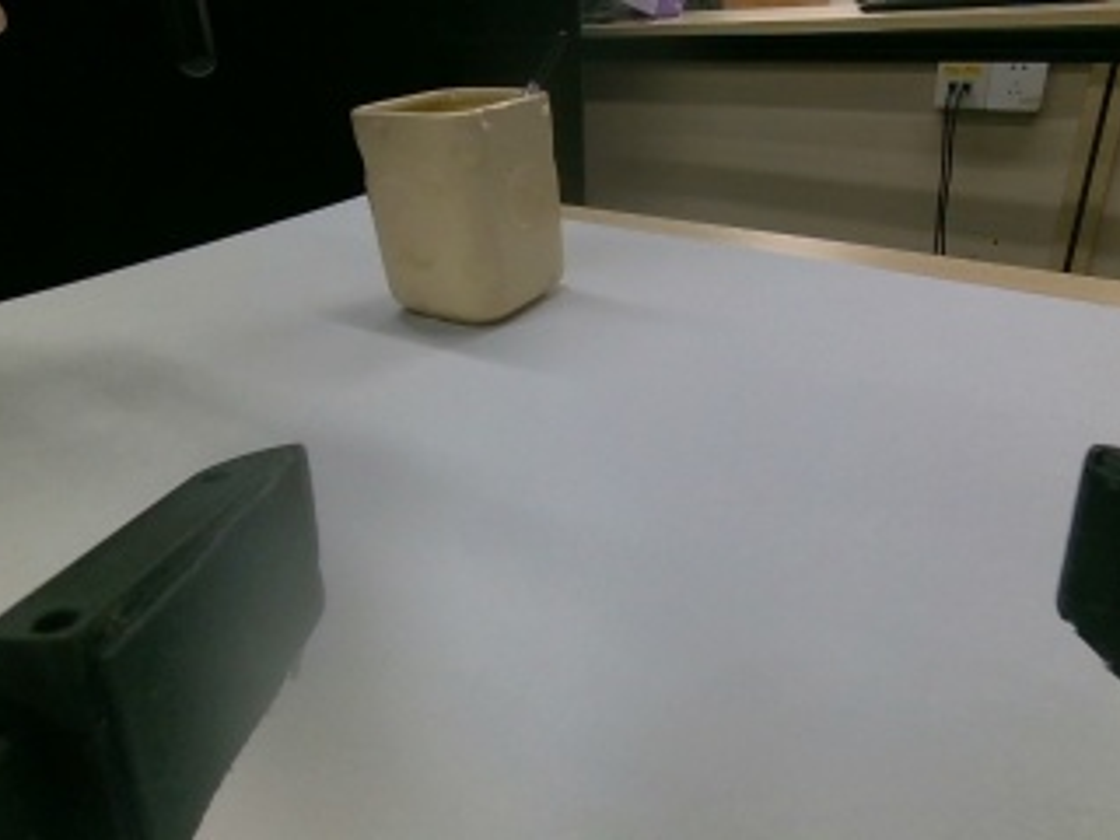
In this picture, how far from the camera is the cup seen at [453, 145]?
13.9 in

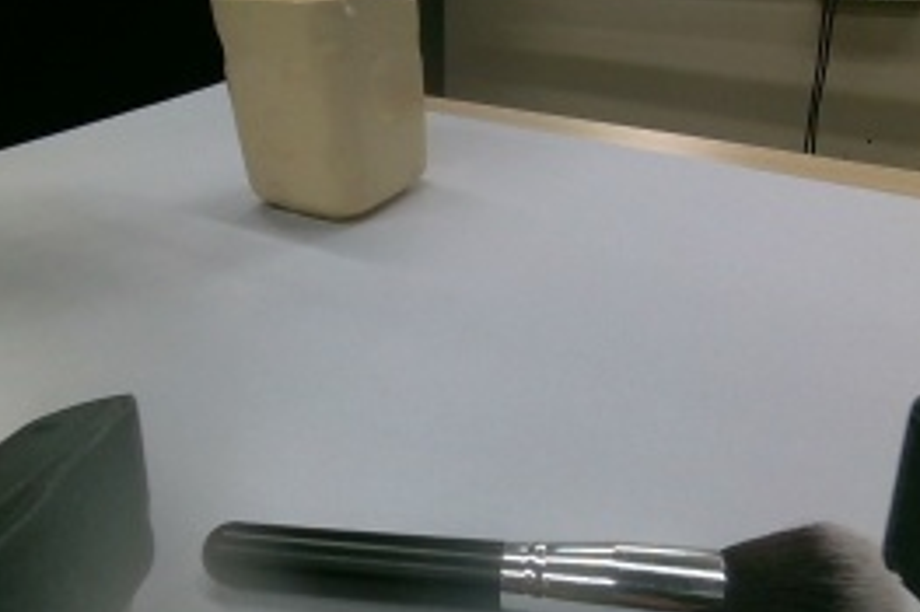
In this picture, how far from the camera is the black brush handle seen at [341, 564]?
7.4 in

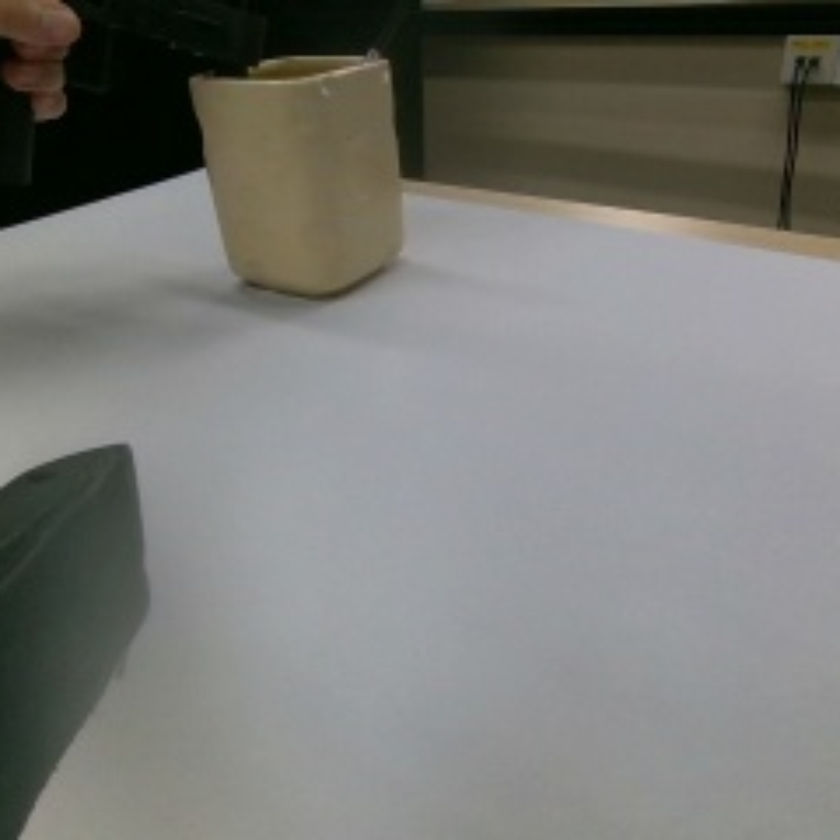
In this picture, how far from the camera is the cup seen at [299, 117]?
13.7 in

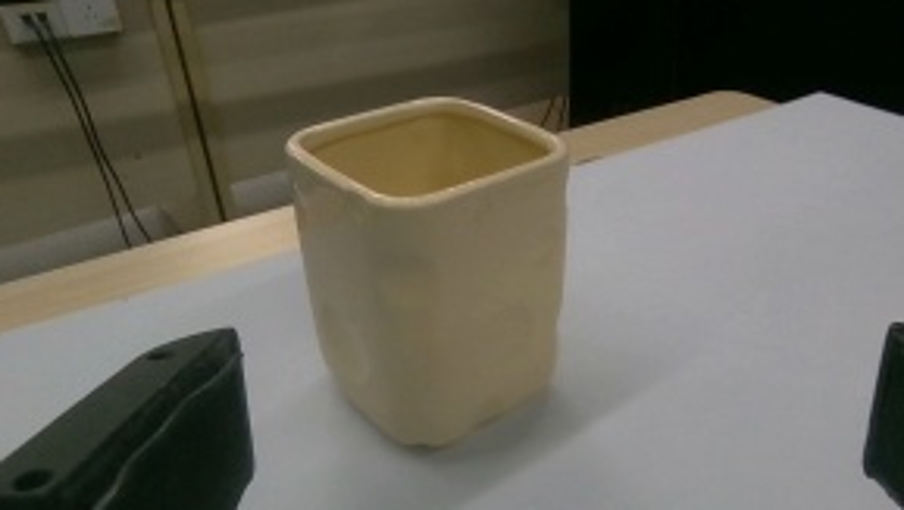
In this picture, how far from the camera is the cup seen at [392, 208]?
7.8 in

